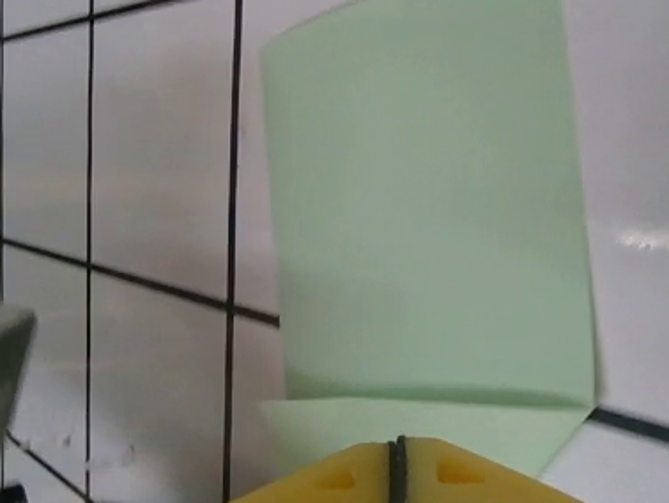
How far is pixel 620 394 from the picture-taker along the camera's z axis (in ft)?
0.431

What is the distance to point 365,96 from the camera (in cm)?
17.5

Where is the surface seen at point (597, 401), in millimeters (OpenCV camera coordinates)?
(52, 29, 135)

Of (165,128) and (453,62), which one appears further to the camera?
(165,128)

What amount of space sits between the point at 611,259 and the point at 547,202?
0.018 m

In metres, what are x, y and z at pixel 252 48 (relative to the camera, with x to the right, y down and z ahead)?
(-0.024, -0.060, 0.208)

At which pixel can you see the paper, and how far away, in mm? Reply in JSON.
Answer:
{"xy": [429, 199], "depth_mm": 163}

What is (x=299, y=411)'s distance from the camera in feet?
0.662

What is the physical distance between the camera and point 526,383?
14.7 cm

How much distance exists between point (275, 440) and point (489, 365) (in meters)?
0.083

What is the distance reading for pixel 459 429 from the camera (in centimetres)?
16.0

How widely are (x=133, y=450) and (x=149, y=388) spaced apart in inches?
1.17

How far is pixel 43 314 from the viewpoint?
33.3 centimetres

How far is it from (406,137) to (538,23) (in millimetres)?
42

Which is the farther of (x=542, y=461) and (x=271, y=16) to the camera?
(x=271, y=16)

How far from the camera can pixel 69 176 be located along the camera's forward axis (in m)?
0.305

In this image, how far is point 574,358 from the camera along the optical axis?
0.453 ft

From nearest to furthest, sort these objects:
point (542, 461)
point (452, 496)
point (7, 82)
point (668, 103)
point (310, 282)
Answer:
point (452, 496) < point (668, 103) < point (542, 461) < point (310, 282) < point (7, 82)
